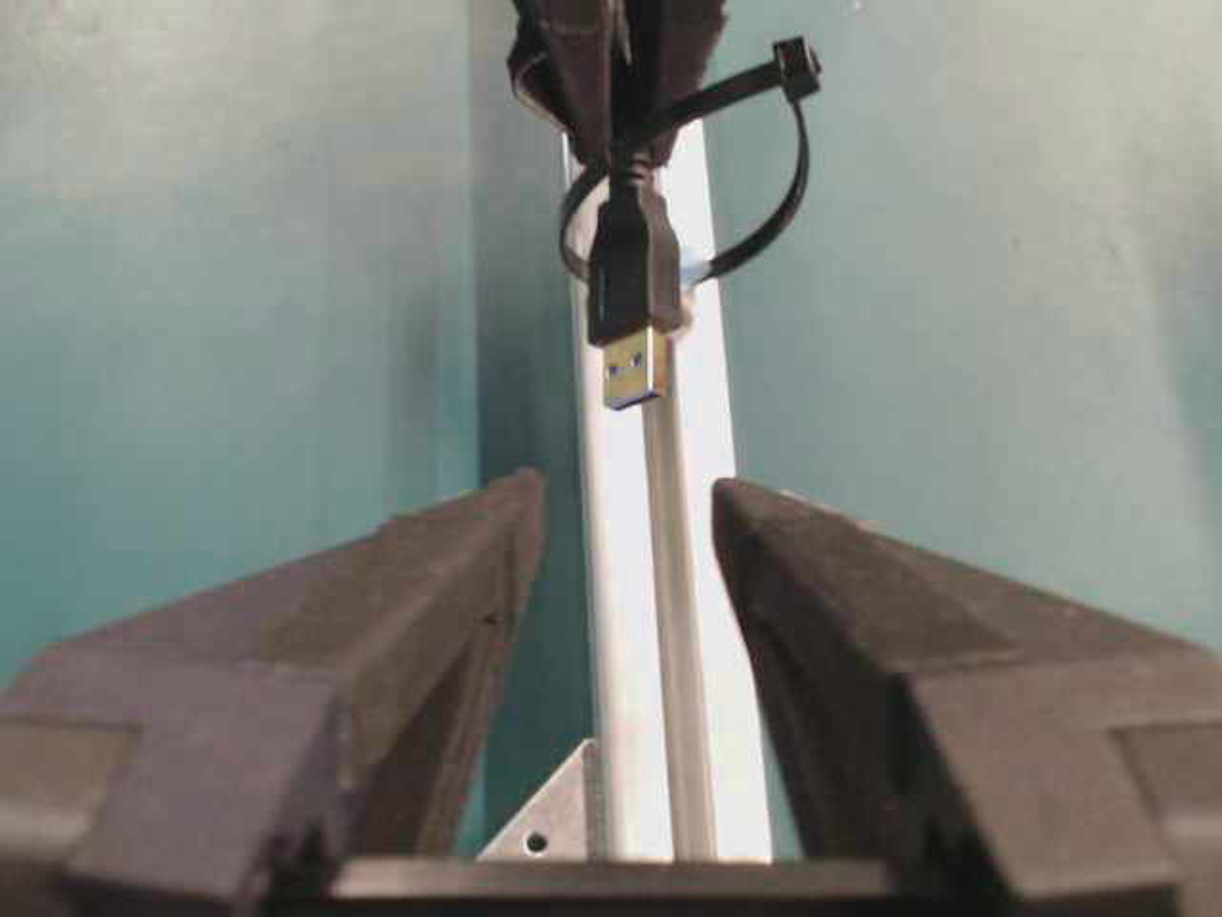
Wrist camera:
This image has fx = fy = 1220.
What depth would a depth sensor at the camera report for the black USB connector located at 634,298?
20.9 centimetres.

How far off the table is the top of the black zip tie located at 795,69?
Its top is 10.1 centimetres up.

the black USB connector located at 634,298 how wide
1.6 centimetres, roughly.

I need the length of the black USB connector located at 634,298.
Around 4.2 centimetres long.

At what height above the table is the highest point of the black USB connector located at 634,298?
It reaches 6.9 centimetres.

